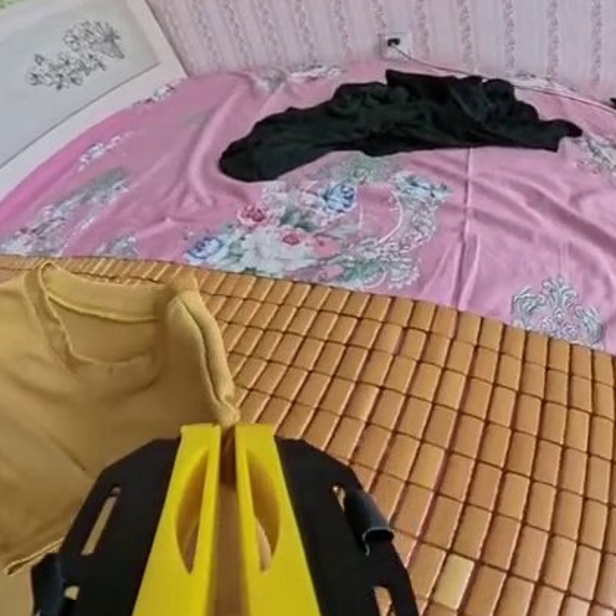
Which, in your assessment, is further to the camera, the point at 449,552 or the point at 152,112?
the point at 152,112

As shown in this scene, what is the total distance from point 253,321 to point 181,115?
1.040 metres

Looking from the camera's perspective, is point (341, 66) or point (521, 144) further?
point (341, 66)

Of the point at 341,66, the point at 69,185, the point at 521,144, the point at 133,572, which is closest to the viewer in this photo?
the point at 133,572

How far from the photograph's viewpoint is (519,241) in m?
0.560

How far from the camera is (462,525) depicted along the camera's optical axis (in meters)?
0.299

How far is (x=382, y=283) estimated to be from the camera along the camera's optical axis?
0.529 m

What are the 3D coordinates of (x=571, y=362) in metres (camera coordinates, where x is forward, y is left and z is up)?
(0.406, -0.285, -0.040)

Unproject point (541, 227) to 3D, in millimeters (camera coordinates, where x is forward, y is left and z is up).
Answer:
(580, -345, 134)

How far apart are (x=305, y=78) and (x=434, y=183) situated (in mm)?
822

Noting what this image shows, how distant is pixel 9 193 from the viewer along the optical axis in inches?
42.72

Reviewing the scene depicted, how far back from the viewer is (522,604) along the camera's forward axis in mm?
244

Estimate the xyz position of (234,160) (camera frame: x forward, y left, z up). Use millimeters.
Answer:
(844, 140, 309)

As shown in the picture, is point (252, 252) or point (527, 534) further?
point (252, 252)

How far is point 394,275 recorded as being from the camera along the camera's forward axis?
1.757 feet

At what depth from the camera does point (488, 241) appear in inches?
22.19

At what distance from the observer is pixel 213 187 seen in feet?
2.638

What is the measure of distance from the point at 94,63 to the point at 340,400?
1590 millimetres

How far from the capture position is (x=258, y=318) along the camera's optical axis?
1.682ft

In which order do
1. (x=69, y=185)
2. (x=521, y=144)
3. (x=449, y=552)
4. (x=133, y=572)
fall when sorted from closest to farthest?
(x=133, y=572), (x=449, y=552), (x=521, y=144), (x=69, y=185)

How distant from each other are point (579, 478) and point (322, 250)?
42.4 centimetres

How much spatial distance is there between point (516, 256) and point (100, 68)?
5.074 feet

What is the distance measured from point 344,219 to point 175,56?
151.9cm
